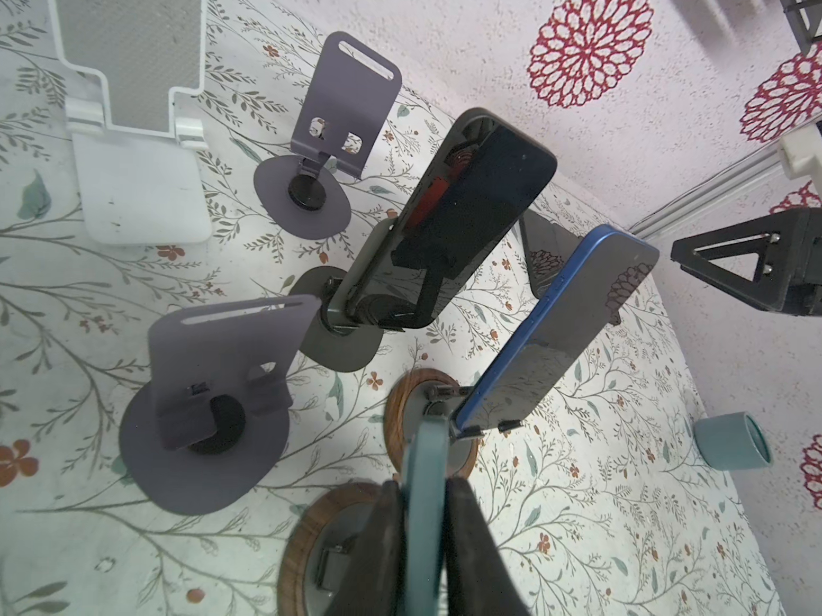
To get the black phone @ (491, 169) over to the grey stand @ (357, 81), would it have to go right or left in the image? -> left
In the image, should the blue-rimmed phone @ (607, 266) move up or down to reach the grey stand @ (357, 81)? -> up
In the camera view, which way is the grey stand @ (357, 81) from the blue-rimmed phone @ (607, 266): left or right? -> left
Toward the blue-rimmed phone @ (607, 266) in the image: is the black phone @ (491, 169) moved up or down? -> down
